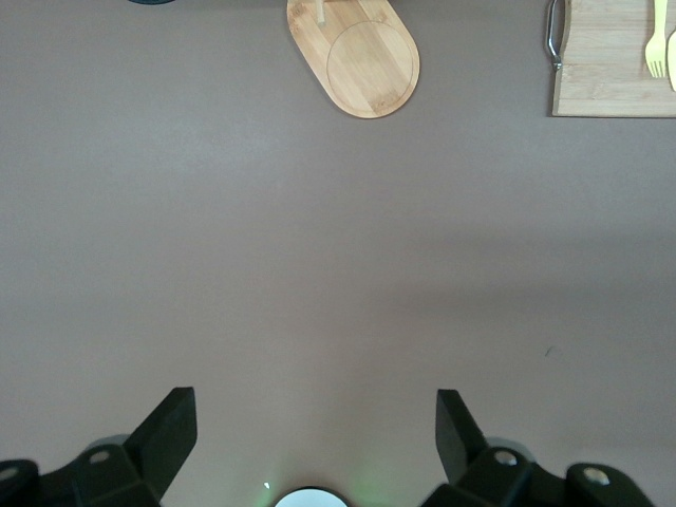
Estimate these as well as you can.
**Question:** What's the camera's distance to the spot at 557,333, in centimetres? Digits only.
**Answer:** 64.3

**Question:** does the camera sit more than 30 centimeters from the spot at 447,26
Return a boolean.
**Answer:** true

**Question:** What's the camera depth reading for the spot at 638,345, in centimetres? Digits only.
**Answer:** 64.6

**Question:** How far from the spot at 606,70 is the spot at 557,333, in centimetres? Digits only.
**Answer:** 38.8

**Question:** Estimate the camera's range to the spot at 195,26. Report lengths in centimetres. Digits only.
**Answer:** 56.9

